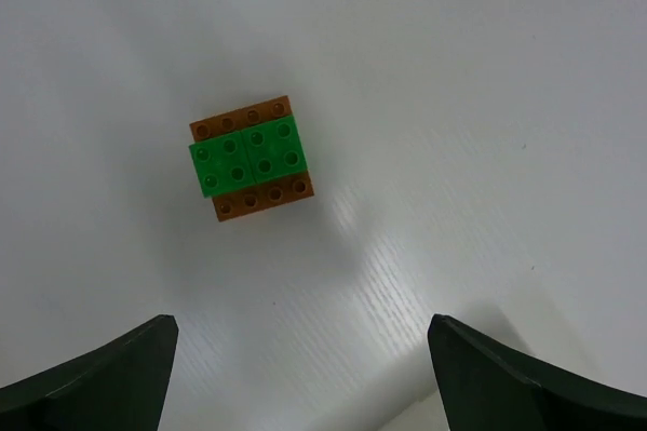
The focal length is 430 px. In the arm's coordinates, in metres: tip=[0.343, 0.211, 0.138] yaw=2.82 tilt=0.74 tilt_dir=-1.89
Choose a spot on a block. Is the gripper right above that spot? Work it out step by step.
Block: pixel (293, 188)
Going straight down, the gripper lands at: (304, 270)
Gap right in the image ≈ -0.006 m
Gap up in the image ≈ 0.055 m
Image right, in the arm's axes = (cos(yaw), sin(yaw)) = (cos(2.82), sin(2.82)) = (-0.949, 0.316)
Image up, in the arm's axes = (-sin(yaw), cos(yaw)) = (-0.316, -0.949)
Move = gap right × image right + gap up × image up = -0.006 × (-0.949, 0.316) + 0.055 × (-0.316, -0.949) = (-0.012, -0.054) m
Target = tip + move = (0.343, 0.211) + (-0.012, -0.054) = (0.331, 0.157) m
Distance to move = √((-0.012)² + (-0.054)²) = 0.055 m
Lined up (within 0.02 m)? 0.055 ≥ 0.02, so no
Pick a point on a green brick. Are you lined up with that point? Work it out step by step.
Green brick: pixel (220, 161)
Going straight down, the gripper lands at: (304, 270)
Gap right in the image ≈ -0.046 m
Gap up in the image ≈ 0.070 m
Image right, in the arm's axes = (cos(yaw), sin(yaw)) = (cos(2.82), sin(2.82)) = (-0.949, 0.316)
Image up, in the arm's axes = (-sin(yaw), cos(yaw)) = (-0.316, -0.949)
Move = gap right × image right + gap up × image up = -0.046 × (-0.949, 0.316) + 0.070 × (-0.316, -0.949) = (0.022, -0.081) m
Target = tip + move = (0.343, 0.211) + (0.022, -0.081) = (0.365, 0.130) m
Distance to move = √(0.022² + (-0.081)²) = 0.084 m
Lined up (within 0.02 m)? 0.084 ≥ 0.02, so no
